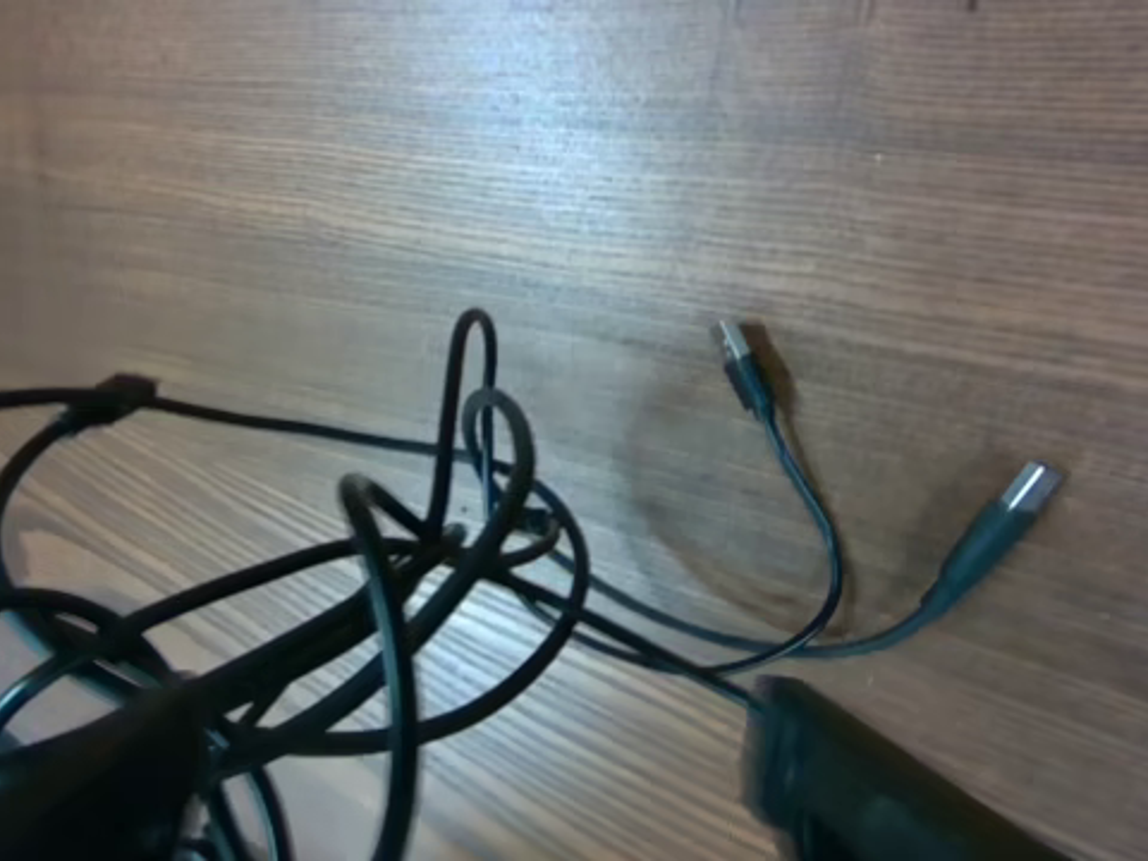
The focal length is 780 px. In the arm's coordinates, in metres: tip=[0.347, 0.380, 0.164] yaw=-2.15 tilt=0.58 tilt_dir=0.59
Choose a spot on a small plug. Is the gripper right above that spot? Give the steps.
Small plug: pixel (745, 371)
Where the gripper would land: (780, 445)
Error right in the image ≈ -0.011 m
Error up in the image ≈ 0.023 m
Image right, in the arm's axes = (cos(yaw), sin(yaw)) = (cos(-2.15), sin(-2.15)) = (-0.547, -0.837)
Image up, in the arm's axes = (-sin(yaw), cos(yaw)) = (0.837, -0.547)
Move = error right · image right + error up · image up = -0.011 · (-0.547, -0.837) + 0.023 · (0.837, -0.547) = (0.025, -0.003) m
New position = tip + move = (0.347, 0.380) + (0.025, -0.003) = (0.372, 0.377) m
Length of the move = √(0.025² + (-0.003)²) = 0.025 m
Lined up (within 0.02 m)? 0.025 ≥ 0.02, so no
